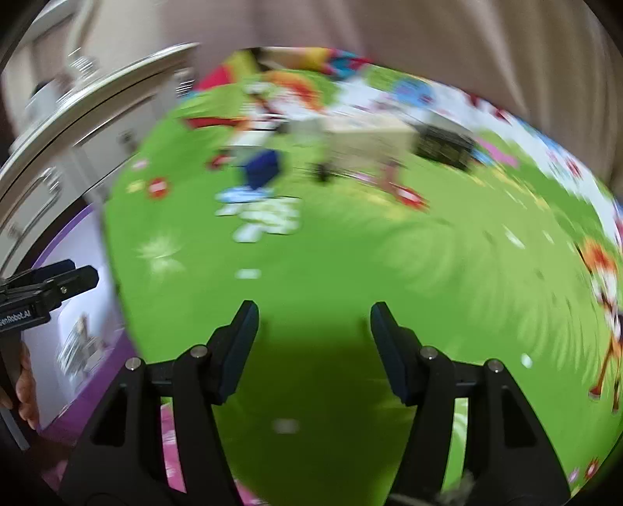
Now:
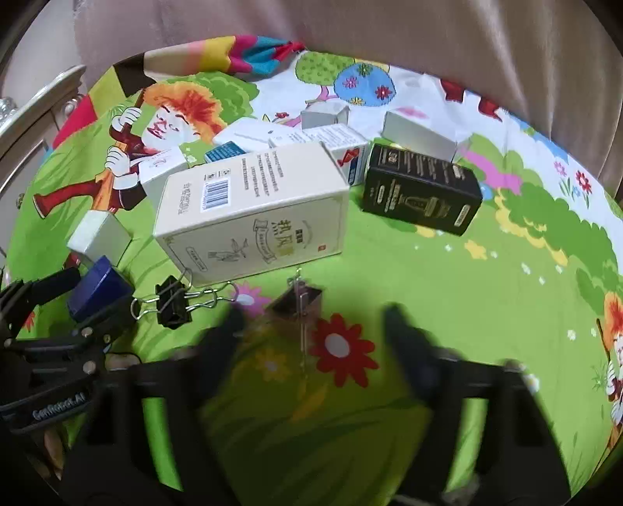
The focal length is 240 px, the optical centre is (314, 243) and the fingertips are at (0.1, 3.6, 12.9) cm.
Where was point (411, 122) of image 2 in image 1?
[443, 117]
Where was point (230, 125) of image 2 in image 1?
[329, 107]
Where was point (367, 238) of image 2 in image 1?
[420, 165]
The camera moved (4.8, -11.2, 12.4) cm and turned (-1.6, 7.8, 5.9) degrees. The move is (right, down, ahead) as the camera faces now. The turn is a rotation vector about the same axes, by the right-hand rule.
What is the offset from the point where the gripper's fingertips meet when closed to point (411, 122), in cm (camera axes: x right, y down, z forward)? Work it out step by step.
Same point in image 1: (443, 117)
Lens distortion: too large to triangulate
Depth ≈ 21.3 cm
Right of the camera ≈ 10.1 cm
Down from the camera ≈ -12.6 cm
Offset = (right, down, depth) - fingertips = (10.1, -12.6, 21.3) - (0.1, 3.6, 12.9) = (10.0, -16.2, 8.4) cm
Between the fingers? no
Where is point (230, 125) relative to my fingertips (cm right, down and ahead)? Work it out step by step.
Same point in image 1: (329, 107)
Lens distortion: too large to triangulate
Depth ≈ 22.1 cm
Right of the camera ≈ -8.9 cm
Down from the camera ≈ -12.4 cm
Offset = (right, down, depth) - fingertips = (-8.9, -12.4, 22.1) - (0.1, 3.6, 12.9) = (-9.0, -16.0, 9.2) cm
Between the fingers? no
